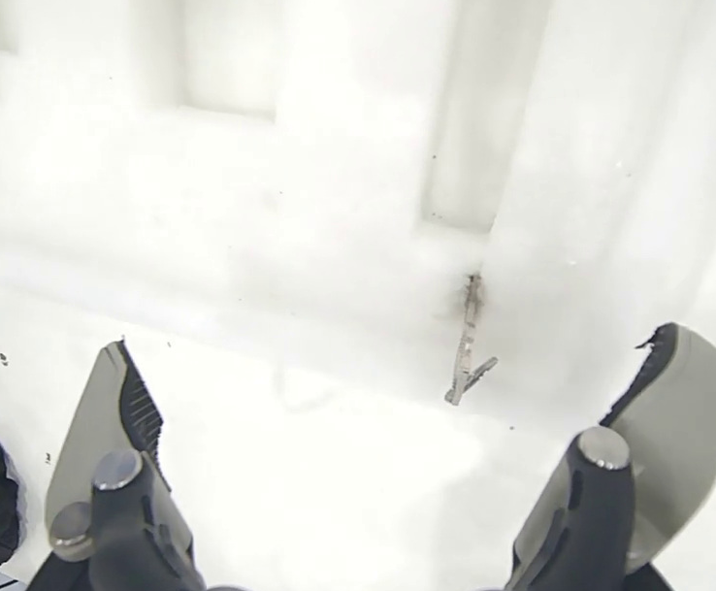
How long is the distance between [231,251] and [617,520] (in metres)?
0.139

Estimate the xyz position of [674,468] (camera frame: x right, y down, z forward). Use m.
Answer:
(0.053, 0.029, 0.072)

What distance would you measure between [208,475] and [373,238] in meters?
0.204

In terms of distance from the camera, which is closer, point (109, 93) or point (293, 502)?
point (109, 93)

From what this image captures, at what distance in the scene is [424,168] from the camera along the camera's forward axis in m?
0.138

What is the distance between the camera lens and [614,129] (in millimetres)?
126

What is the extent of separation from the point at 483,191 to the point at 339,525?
0.211m

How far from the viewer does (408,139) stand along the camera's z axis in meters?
0.135

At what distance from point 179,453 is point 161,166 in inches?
7.33

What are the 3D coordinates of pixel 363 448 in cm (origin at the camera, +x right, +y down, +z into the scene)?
(0.1, 7.8, 23.1)

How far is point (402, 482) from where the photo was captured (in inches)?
9.18

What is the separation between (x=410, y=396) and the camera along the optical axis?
208mm

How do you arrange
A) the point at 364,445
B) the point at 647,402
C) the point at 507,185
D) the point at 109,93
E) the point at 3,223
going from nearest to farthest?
the point at 647,402 → the point at 507,185 → the point at 109,93 → the point at 3,223 → the point at 364,445

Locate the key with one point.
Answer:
[469,350]

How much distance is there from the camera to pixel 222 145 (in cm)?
15.3

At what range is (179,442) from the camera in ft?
0.896

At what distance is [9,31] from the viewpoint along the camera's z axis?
0.522 ft

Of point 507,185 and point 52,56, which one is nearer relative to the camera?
point 507,185
